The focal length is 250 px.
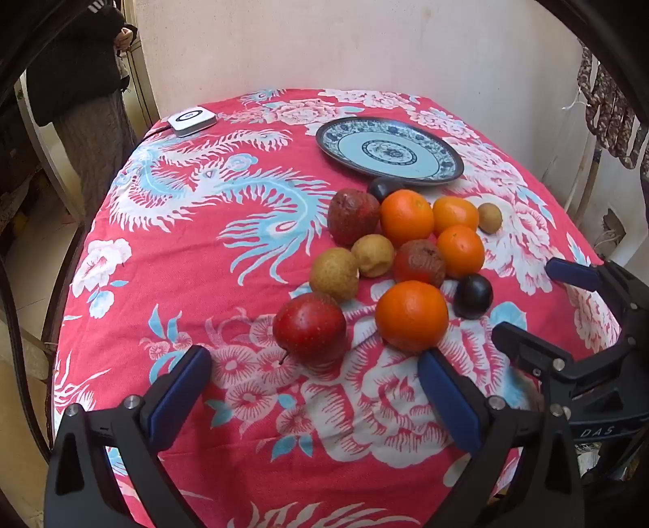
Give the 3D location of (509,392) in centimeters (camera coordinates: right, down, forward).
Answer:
(10.8, 6.3, 9.4)

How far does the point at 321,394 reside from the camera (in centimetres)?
10.2

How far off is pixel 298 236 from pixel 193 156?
0.567ft

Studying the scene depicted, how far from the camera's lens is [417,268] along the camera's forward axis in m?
0.11

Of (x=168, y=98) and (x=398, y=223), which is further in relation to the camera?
(x=168, y=98)

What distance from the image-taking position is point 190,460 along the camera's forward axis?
0.08 meters

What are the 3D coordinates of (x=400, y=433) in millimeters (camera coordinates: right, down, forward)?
(39, 69, 91)

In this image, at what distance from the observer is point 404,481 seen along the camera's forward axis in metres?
0.08

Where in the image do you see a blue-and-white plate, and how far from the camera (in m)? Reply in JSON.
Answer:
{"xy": [390, 151], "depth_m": 0.218}

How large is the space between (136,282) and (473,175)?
1.053ft

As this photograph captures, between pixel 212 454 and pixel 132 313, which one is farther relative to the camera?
pixel 132 313

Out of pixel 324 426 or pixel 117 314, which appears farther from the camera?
pixel 117 314

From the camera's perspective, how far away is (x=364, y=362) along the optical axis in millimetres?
110

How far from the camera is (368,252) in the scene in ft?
0.41

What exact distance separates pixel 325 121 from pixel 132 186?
23.9cm

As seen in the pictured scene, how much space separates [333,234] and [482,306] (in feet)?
0.31

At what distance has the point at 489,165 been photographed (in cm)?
23.2

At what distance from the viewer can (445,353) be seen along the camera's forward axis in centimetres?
11.1
